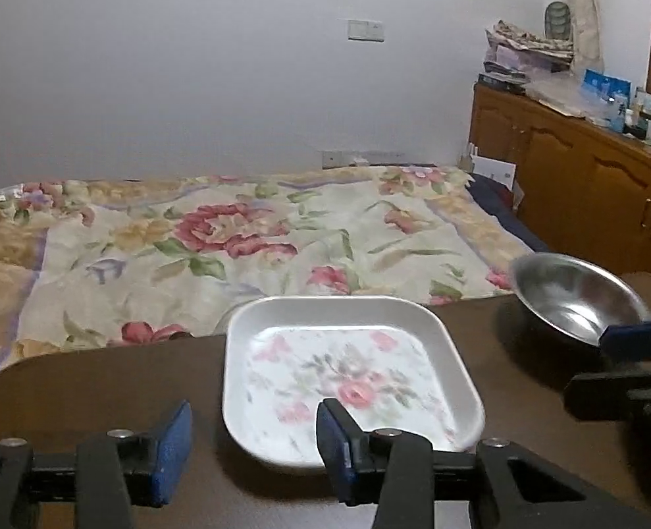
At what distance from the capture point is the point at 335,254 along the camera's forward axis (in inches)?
41.22

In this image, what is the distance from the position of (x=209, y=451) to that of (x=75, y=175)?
1.97 metres

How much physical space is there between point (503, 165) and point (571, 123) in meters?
0.44

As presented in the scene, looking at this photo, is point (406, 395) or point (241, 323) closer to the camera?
point (406, 395)

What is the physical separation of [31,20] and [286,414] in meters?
1.99

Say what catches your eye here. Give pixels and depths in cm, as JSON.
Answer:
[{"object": "floral blanket", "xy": [226, 242], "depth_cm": 104.9}, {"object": "steel bowl", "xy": [576, 299], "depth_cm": 39.4}, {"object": "cluttered wooden cabinet", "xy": [634, 183], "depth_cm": 139.8}, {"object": "white square plate", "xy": [352, 374], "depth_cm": 30.6}, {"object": "dark brown table", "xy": [95, 394], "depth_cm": 27.6}]

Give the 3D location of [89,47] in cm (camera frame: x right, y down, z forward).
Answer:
(-90.9, -89.2, 165.1)

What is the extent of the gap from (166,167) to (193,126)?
213mm

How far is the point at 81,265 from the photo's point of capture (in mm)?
899

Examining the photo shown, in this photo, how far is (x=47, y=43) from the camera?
1577 mm

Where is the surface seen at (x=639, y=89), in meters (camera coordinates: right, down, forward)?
(1.342, -0.742, 1.650)

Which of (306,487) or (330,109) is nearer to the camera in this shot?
(306,487)

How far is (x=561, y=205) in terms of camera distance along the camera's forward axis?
178.2cm

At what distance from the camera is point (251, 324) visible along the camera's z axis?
1.082 ft

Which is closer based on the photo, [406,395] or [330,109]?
[406,395]

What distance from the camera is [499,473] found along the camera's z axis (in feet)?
0.27

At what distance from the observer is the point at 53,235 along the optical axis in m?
0.97

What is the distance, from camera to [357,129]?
2.18 m
